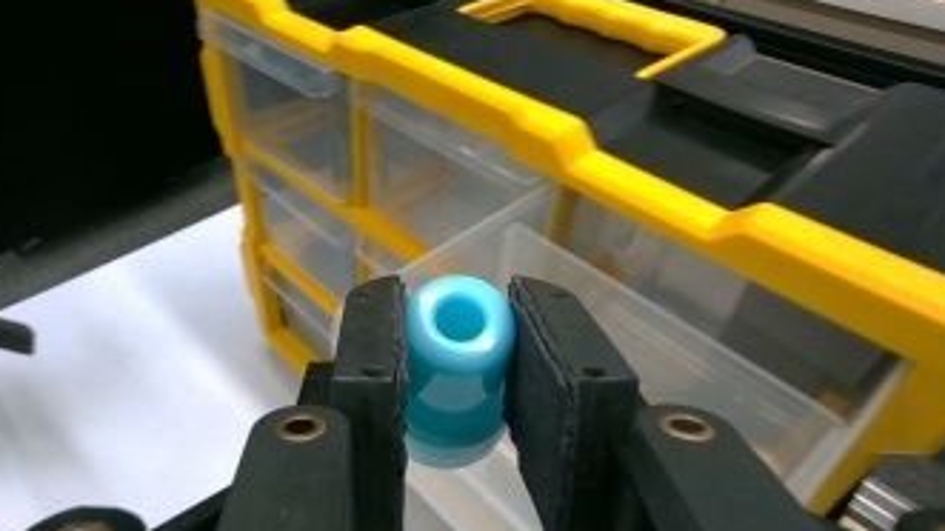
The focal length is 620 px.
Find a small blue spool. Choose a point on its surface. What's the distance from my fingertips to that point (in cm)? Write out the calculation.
Where the fingertips would meet: pixel (450, 327), depth ≈ 11.2 cm
Small blue spool: pixel (458, 312), depth ≈ 10.0 cm
Ahead = object depth - fingertip depth = 10.0 - 11.2 = -1.2 cm
Right of the fingertips ≈ 0.0 cm
Down from the fingertips ≈ -0.3 cm
Straight-line distance = √(ahead² + right² + down²) = √((-1.2)² + 0.0² + (-0.3)²) = 1.2 cm
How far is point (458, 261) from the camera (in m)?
0.21
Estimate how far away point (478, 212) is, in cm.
27.8
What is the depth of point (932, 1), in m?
1.07
